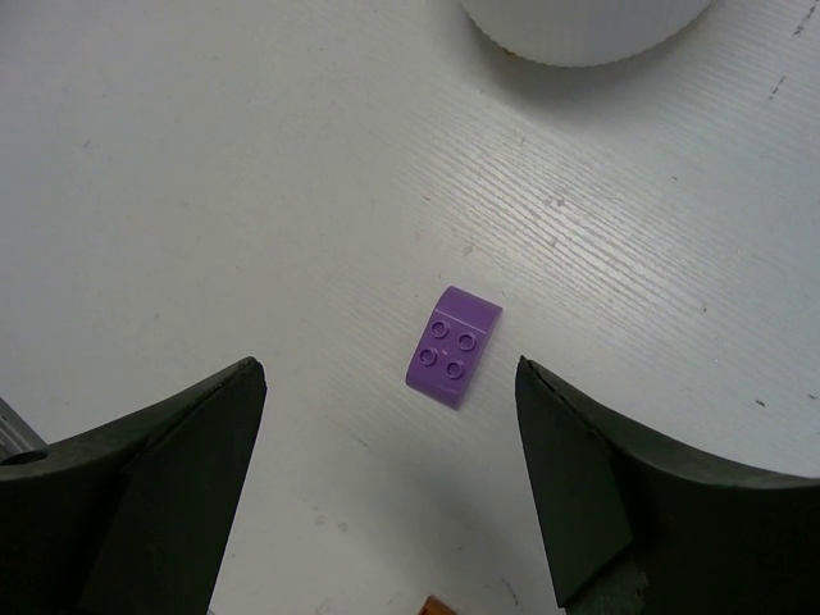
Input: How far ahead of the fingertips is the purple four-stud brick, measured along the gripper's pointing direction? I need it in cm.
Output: 7.3 cm
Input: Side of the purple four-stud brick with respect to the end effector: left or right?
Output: right
